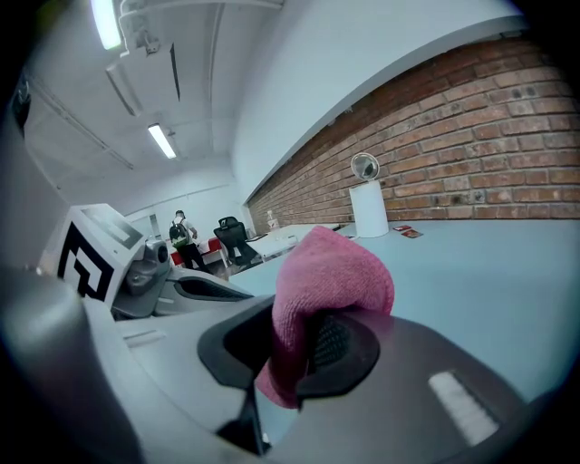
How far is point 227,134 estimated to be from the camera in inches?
117.17

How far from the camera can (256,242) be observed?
1.169m

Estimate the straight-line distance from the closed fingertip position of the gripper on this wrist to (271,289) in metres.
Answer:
0.285

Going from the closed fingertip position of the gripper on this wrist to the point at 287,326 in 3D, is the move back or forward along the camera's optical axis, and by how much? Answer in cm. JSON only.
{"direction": "back", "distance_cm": 3.6}

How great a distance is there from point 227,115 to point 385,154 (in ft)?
10.728

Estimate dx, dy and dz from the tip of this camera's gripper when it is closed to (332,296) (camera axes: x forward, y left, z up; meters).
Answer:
(-0.038, -0.029, 0.016)

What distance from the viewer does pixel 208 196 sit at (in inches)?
146.57

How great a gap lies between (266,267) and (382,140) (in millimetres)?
812

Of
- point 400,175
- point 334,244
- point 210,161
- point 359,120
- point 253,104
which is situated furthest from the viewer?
point 210,161

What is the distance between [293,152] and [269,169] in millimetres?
461

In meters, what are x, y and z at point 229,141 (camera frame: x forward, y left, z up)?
(3.311, 1.778, 2.466)

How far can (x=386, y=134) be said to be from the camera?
512 mm

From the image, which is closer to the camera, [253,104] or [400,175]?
[400,175]

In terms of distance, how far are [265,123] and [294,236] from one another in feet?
4.186

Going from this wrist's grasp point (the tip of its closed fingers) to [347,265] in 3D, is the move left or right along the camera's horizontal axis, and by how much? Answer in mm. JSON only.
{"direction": "right", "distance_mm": 40}

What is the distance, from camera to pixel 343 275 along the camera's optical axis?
73mm

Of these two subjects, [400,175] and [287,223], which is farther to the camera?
[287,223]

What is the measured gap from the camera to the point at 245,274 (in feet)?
1.712

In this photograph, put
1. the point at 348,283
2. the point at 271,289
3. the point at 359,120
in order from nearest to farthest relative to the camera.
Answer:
the point at 348,283 < the point at 271,289 < the point at 359,120

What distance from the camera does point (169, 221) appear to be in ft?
10.746

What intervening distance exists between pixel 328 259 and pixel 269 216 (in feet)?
3.015

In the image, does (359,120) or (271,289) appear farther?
(359,120)

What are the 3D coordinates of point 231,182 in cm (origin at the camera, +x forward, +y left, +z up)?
(396.1, 190.3, 144.1)

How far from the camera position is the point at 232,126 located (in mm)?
2659

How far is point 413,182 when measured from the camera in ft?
1.587

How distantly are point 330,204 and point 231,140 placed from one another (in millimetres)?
3535

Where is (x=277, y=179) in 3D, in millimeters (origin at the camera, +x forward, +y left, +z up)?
(1725, 191, 637)
